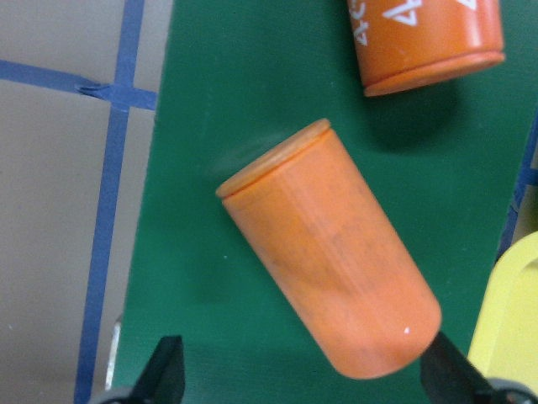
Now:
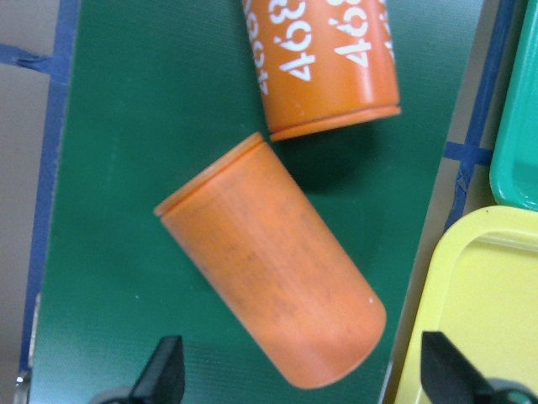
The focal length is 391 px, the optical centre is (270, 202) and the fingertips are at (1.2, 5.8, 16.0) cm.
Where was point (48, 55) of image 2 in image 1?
[109, 83]
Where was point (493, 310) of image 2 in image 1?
out of view
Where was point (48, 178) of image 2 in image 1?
[107, 202]
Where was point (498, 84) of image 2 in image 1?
out of view
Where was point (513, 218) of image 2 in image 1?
out of view
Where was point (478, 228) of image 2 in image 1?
[534, 251]
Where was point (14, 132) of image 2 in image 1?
[75, 158]
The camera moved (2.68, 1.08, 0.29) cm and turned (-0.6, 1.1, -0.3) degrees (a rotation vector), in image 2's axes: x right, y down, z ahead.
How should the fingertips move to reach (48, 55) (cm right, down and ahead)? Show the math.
Match in image 1: (109, 83)
Lens distortion: small
Without the rotation = (109, 83) rotated by (0.6, -1.1, 0.3) degrees = (100, 77)
Parallax in x = 100 − 48 = 52 px
Pixels from centre = 100 − 270 = -170 px
Depth = (focal length × move right − pixels from centre × move ahead) / parallax = (391 × 2.68 − (-170) × 0.29) / 52 = (1047.88 − (-49.3)) / 52 = 1097.18 / 52 = 21.1 cm
Right of the camera = (x − centre x) × depth / focal length = (48 − 270) × 21.1 / 391 = -12.0 cm
Down from the camera = (y − centre y) × depth / focal length = (55 − 202) × 21.1 / 391 = -7.9 cm
From the fingertips = (right, down, depth) − fingertips = (-12.0, -7.9, 21.1) − (1.2, 5.8, 16.0) = (-13.2, -13.7, 5.1) cm
Is that point where the fingertips would close? no
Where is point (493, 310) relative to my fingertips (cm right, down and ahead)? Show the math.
Match in image 1: out of view, so can't triangulate
Estimated depth ≈ 24.9 cm
Right of the camera ≈ 14.3 cm
Down from the camera ≈ 7.0 cm
From the fingertips = (right, down, depth) − fingertips = (14.3, 7.0, 24.9) − (1.2, 5.8, 16.0) = (13.1, 1.2, 8.9) cm
Is that point where the fingertips would close? no
